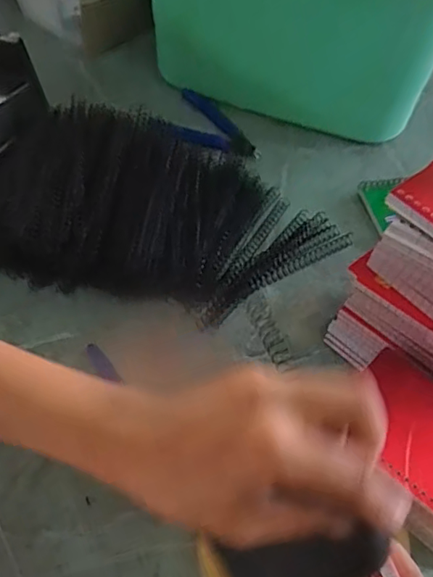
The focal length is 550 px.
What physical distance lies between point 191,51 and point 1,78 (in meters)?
0.21

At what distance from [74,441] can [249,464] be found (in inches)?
3.47

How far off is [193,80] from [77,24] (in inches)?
6.25

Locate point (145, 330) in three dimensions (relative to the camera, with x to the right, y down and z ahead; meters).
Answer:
(-0.062, 0.041, 0.473)

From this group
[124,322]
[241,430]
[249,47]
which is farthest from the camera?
[249,47]

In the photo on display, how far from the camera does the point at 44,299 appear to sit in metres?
0.47

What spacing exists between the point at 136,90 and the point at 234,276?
321 mm

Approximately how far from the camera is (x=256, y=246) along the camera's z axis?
20.60 inches

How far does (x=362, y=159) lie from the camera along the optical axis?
0.64 m

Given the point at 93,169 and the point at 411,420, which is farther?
the point at 93,169

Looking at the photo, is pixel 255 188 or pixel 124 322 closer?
pixel 124 322

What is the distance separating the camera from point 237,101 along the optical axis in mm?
663

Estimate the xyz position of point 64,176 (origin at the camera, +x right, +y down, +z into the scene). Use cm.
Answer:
(-13.2, -9.0, 49.5)

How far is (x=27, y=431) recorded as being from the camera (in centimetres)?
25.0

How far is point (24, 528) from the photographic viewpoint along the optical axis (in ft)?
1.18

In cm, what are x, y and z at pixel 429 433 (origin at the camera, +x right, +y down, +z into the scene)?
(14.2, 10.0, 35.6)

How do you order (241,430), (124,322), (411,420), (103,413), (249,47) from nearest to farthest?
(241,430)
(103,413)
(411,420)
(124,322)
(249,47)

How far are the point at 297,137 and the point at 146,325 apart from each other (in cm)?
30.4

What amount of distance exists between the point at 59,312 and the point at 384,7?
395 millimetres

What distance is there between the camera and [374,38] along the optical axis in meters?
0.56

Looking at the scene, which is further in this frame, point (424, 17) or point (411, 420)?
point (424, 17)

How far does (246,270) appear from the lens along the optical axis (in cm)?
50.4

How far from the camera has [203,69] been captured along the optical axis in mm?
654
